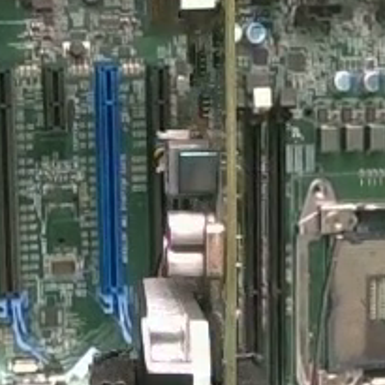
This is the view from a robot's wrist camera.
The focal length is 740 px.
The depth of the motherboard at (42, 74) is 28.0 centimeters.
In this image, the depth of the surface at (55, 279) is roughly 29.6 centimeters.
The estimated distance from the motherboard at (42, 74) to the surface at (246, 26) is 8.2 centimeters.
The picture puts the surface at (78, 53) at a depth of 28.5 centimeters.
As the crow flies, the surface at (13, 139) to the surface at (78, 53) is 4.2 centimeters.
